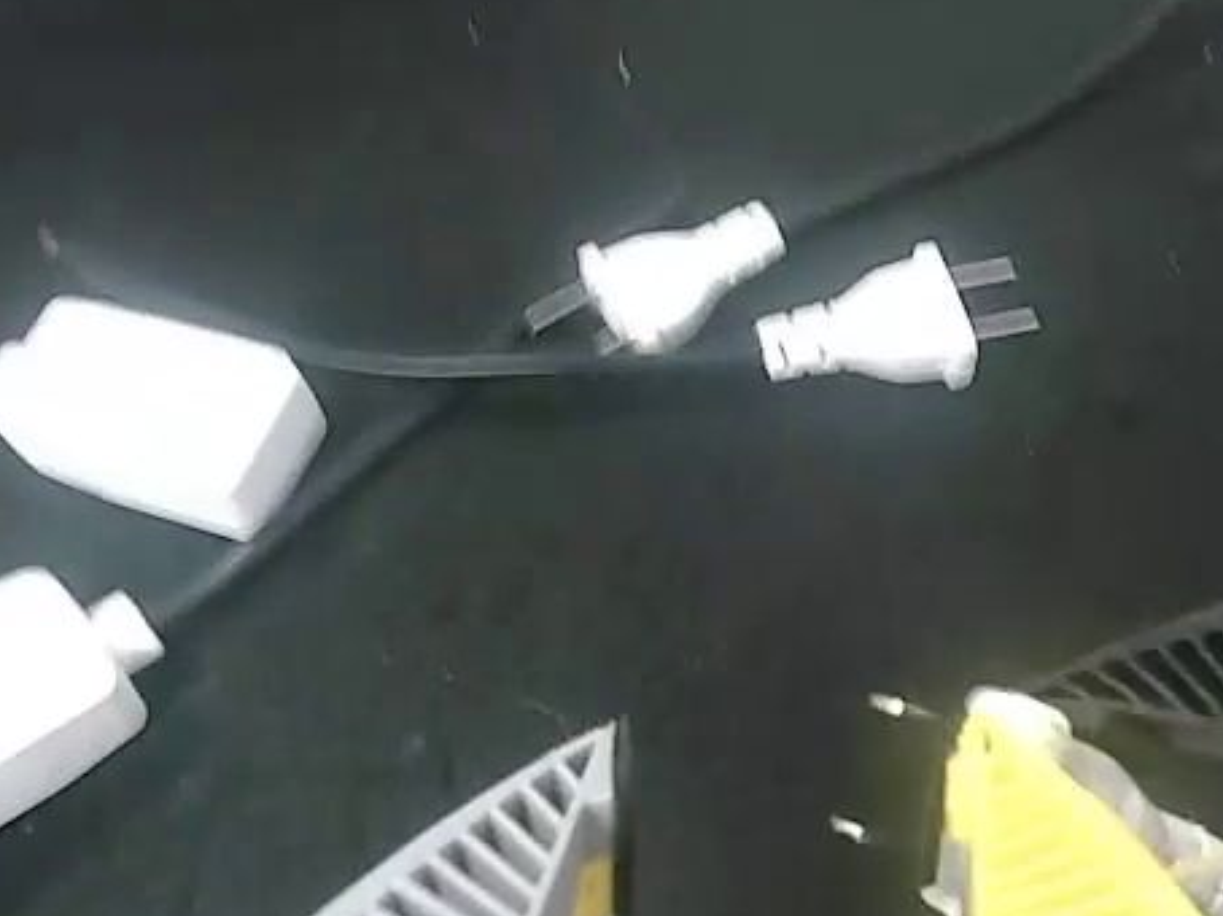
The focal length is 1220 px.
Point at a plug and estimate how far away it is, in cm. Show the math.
Position in the image: (898, 327)
Opposite edges: (867, 272), (918, 382)
Apparent size = sqrt((918 - 867)**2 + (382 - 272)**2) = 121 px
Real size ~ 2.3 cm
Distance = focal length * real size / apparent size = 1220 * 2.3 / 121 = 23.2 cm
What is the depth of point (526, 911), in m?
0.093
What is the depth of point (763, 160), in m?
0.247
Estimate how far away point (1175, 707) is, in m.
0.130
